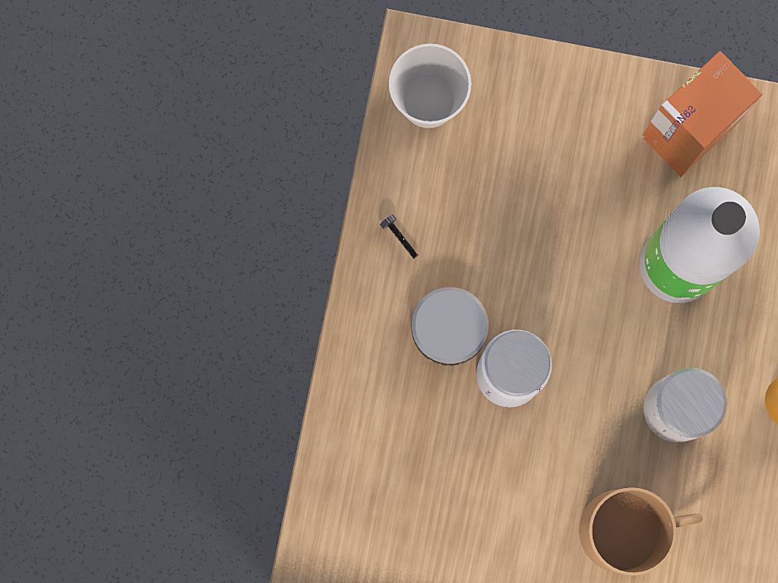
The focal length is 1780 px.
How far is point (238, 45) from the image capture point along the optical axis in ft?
9.653

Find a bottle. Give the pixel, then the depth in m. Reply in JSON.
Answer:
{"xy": [700, 244], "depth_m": 1.740}

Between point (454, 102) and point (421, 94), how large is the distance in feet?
0.130

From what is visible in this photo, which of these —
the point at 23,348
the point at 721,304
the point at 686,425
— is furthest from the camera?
the point at 23,348

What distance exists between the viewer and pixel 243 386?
2868mm

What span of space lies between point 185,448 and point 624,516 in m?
1.068

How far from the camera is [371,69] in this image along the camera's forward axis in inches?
115.59

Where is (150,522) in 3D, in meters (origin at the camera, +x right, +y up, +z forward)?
(-0.381, -0.369, 2.841)

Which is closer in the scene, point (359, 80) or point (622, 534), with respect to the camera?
point (622, 534)

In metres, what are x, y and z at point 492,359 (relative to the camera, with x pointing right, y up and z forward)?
(0.107, -0.070, 1.842)

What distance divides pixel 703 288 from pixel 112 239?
1288 millimetres

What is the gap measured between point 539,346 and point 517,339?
0.025 m

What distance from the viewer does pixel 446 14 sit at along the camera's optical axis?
2948 mm

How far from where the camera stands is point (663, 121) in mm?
1906

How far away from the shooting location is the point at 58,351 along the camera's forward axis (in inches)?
113.27

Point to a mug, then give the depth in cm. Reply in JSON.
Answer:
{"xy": [630, 531], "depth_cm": 196.0}

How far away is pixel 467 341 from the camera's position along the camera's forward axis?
1.957 metres

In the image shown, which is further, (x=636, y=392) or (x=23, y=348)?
(x=23, y=348)

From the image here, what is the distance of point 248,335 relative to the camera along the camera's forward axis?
2879mm
